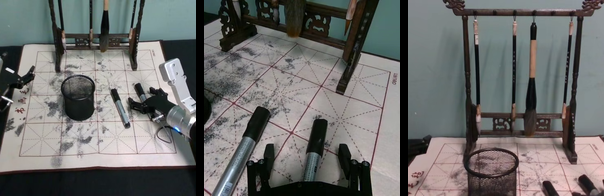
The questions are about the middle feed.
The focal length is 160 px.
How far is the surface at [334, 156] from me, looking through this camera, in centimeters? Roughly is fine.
18 centimeters
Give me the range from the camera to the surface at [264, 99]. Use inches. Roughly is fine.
9 inches
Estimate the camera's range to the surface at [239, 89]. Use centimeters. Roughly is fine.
25 centimeters
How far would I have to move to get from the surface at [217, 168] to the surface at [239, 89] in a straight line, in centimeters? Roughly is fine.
12 centimeters
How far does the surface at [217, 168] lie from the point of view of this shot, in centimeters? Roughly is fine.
17 centimeters
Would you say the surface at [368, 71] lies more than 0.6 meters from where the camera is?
No
